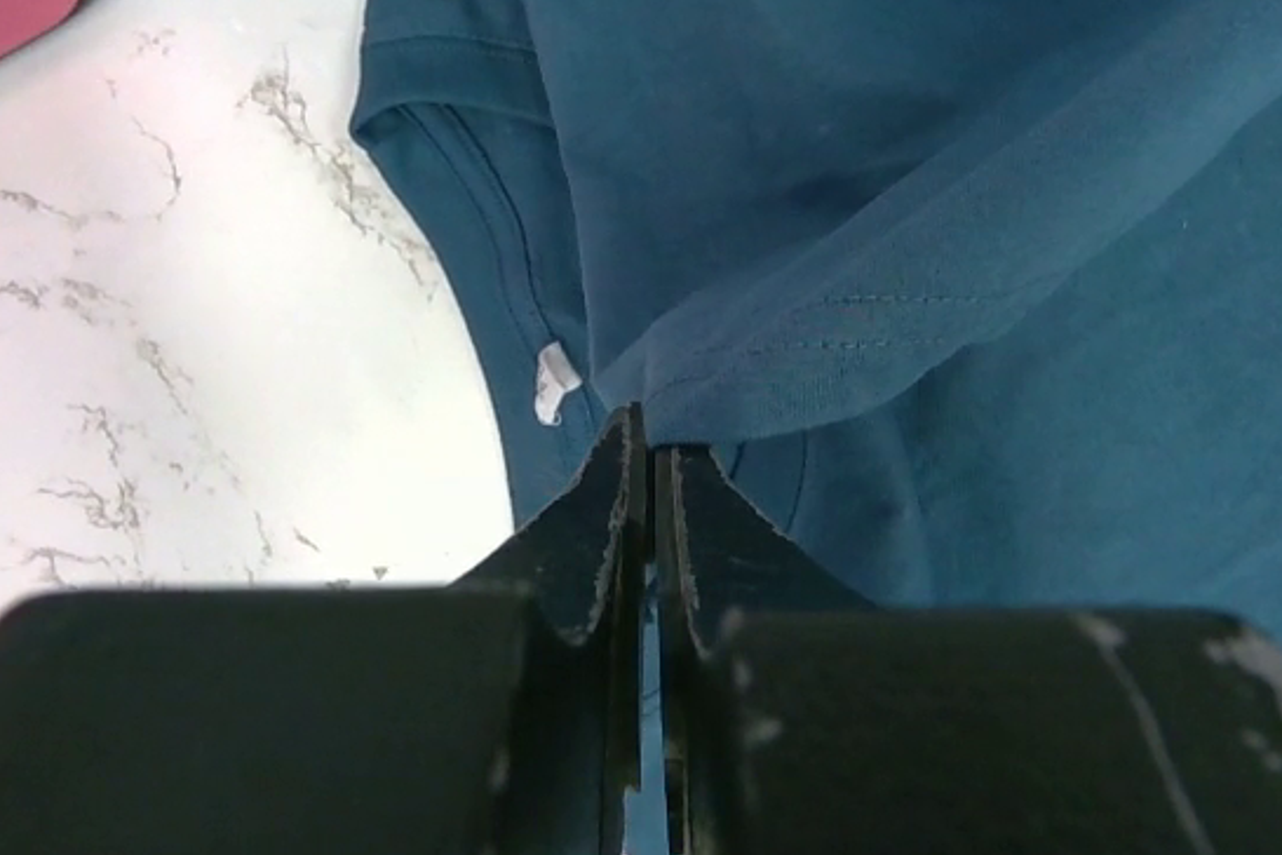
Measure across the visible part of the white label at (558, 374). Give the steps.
Real size ≈ 2.1 cm
Edge pixels: (554, 424), (561, 347)
Apparent size = √((561 − 554)² + (424 − 347)²) = 77 px
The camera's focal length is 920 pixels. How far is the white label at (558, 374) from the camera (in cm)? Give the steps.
Distance = focal length × real size ÷ apparent size = 920 × 2.1 ÷ 77 = 25.1 cm
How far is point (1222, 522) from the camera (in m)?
0.233
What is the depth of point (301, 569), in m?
0.267
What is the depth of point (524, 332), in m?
0.249
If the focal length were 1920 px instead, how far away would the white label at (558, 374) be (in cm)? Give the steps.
Distance = focal length × real size ÷ apparent size = 1920 × 2.1 ÷ 77 = 52.4 cm
